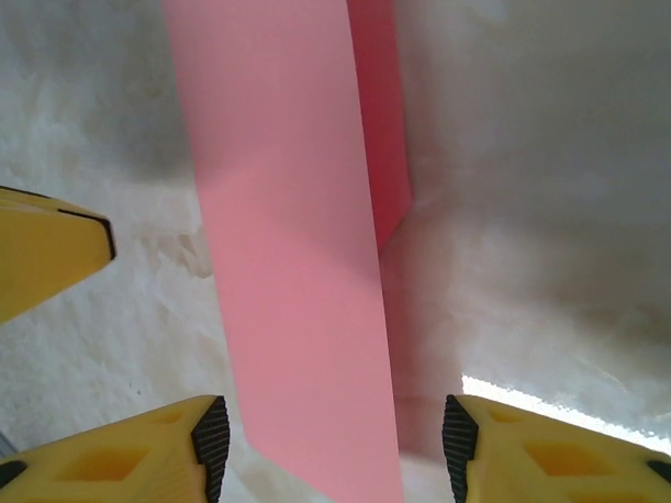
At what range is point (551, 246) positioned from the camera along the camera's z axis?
11.0cm

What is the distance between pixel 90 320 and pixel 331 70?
0.818ft

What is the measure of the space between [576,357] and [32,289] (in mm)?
148

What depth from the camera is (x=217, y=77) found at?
16.8 cm

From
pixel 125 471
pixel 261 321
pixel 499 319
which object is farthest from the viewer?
pixel 261 321

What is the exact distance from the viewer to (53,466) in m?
0.06

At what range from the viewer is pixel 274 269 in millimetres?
168

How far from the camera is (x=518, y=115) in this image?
0.358 ft

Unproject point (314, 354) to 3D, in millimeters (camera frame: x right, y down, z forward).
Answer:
(-8, 38, 162)

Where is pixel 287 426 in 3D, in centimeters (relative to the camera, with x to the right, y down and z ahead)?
(-2.1, 7.4, 18.2)

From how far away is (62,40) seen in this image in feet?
0.79

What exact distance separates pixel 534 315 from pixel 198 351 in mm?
163

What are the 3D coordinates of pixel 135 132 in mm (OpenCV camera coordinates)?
(-100, -60, 214)

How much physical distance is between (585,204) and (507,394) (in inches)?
2.27

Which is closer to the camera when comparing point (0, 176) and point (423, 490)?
point (423, 490)

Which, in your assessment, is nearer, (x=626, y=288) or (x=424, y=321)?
(x=626, y=288)

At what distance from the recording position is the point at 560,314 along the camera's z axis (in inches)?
4.41

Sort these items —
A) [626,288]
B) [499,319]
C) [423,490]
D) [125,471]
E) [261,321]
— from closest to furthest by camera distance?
[125,471]
[626,288]
[499,319]
[423,490]
[261,321]

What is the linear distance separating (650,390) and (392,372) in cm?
7.2

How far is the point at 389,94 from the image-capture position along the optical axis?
127 mm

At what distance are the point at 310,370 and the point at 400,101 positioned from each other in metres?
0.10

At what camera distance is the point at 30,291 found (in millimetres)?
118

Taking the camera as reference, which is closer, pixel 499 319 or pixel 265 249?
pixel 499 319
